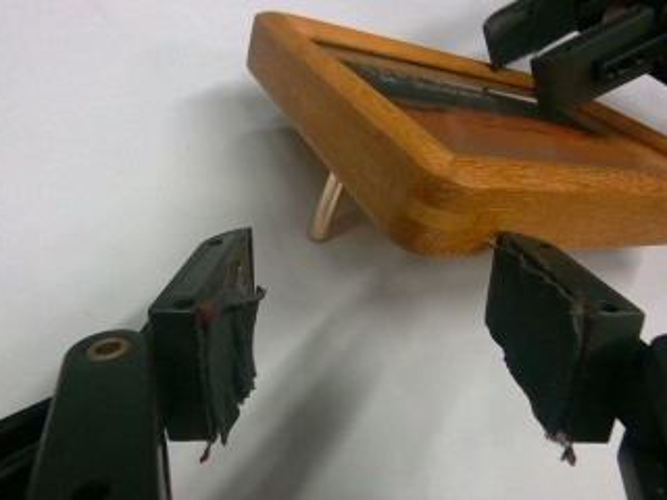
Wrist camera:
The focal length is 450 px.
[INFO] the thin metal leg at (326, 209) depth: 16 cm.
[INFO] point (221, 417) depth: 8 cm.
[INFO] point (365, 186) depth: 10 cm.
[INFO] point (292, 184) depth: 18 cm.
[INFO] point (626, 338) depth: 7 cm.
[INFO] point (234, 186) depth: 17 cm.
